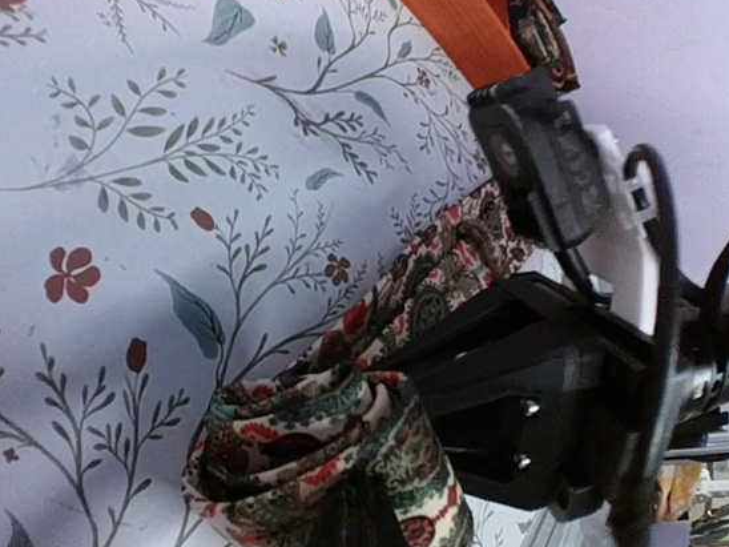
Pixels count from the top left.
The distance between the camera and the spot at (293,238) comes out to 17.0cm.
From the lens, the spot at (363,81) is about 22.5cm away.
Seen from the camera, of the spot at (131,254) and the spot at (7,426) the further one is the spot at (131,254).
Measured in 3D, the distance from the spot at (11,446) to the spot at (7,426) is 0.5cm.
